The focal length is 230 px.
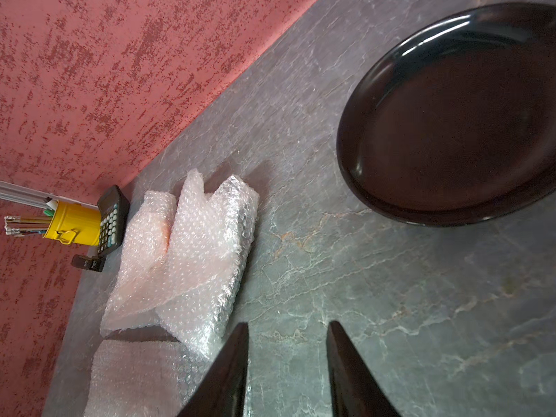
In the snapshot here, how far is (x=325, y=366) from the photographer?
0.178 meters

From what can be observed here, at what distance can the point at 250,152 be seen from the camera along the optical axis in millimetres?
322

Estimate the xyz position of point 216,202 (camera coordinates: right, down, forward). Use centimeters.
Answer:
(-6.8, -0.7, 25.9)

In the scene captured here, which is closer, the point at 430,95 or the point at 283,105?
the point at 430,95

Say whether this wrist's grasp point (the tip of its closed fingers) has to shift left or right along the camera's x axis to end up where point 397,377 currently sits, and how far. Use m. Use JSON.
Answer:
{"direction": "right", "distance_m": 0.073}

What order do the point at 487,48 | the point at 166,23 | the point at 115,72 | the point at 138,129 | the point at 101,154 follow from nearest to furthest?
the point at 487,48 → the point at 166,23 → the point at 115,72 → the point at 138,129 → the point at 101,154

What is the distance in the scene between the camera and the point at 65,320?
0.709m

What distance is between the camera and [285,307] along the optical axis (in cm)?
21.6

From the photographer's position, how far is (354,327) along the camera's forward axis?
6.76 inches

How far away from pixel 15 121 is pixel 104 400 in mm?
540

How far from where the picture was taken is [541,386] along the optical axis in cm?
11.0

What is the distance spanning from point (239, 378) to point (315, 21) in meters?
0.372

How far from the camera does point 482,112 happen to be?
15.0 centimetres

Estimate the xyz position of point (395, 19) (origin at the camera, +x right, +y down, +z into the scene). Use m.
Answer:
(0.116, -0.172, 0.223)

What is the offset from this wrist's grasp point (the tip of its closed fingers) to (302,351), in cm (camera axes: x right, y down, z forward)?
(1.7, 6.0, 9.7)

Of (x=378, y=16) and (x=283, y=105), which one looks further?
(x=283, y=105)

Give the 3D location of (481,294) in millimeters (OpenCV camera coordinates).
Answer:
(117, 46, 132)

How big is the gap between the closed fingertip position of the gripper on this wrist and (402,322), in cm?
10.1

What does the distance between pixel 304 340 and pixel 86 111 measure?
58.5 centimetres

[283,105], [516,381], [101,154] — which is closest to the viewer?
[516,381]

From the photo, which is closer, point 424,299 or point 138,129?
point 424,299

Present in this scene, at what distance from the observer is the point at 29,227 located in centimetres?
53.2

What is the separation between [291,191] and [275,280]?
87 millimetres

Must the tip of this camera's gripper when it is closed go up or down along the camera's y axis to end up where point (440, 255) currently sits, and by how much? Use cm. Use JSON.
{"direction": "up", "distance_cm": 2.0}

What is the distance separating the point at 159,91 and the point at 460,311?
541 millimetres

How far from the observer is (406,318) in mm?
153

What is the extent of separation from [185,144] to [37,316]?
655 mm
